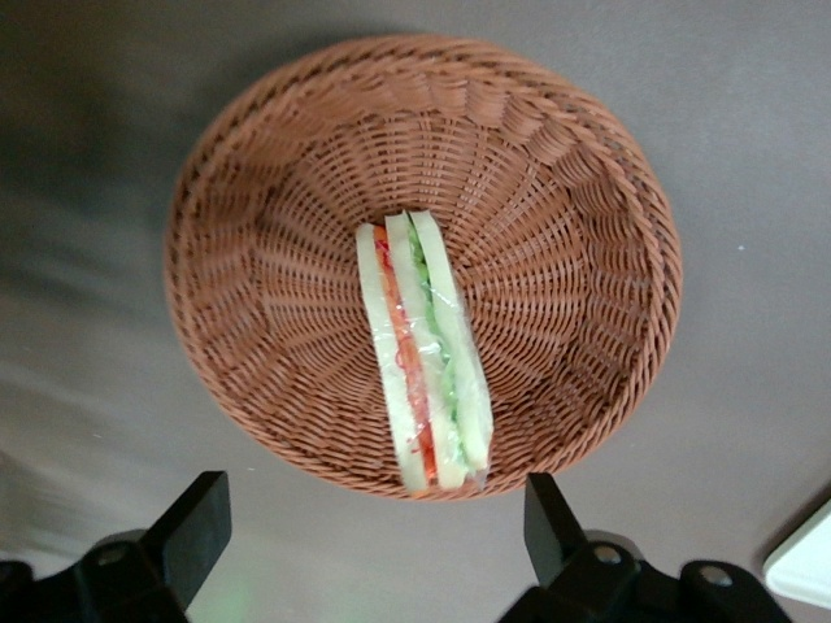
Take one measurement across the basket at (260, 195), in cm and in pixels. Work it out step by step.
Real span ≈ 28.1 cm
Edges: (165, 259), (679, 276)
Apparent span = √((679 − 165)² + (276 − 259)²) = 514 px
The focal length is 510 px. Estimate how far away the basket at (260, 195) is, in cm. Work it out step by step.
Depth = focal length × real span ÷ apparent span = 510 × 28.1 ÷ 514 = 27.9 cm
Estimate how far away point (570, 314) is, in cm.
32.5
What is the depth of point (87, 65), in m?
0.284
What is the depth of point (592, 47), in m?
0.261
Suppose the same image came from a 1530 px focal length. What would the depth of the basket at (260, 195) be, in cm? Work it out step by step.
Depth = focal length × real span ÷ apparent span = 1530 × 28.1 ÷ 514 = 83.6 cm
